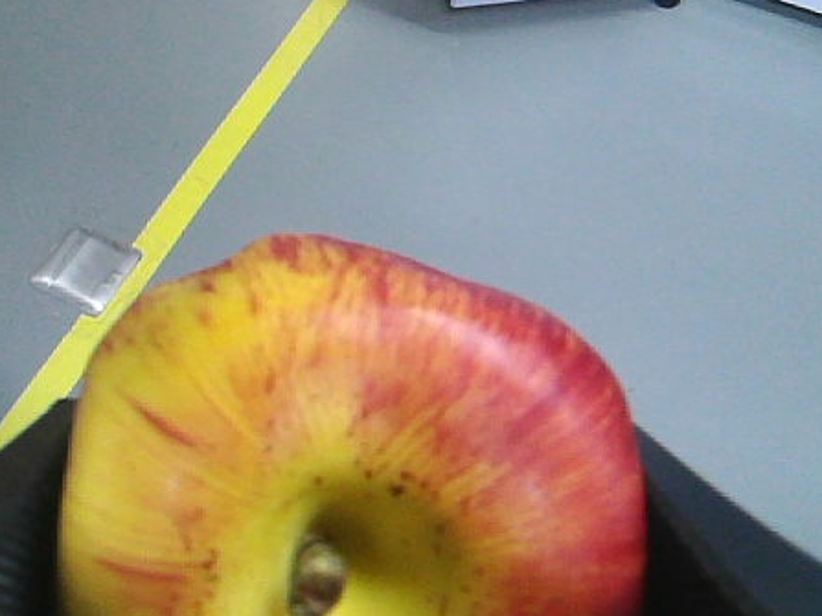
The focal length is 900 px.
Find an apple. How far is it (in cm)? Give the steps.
Pixel: (355, 480)
Opposite edges: (67, 473), (640, 473)
Size in pixels = 640 - 67 = 573 px
Actual size ≈ 6.4 cm
Depth = focal length × actual size / size in pixels = 900 × 6.4 / 573 = 10.1 cm
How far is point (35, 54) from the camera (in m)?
1.525
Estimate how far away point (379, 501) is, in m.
0.106
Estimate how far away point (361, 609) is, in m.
0.107
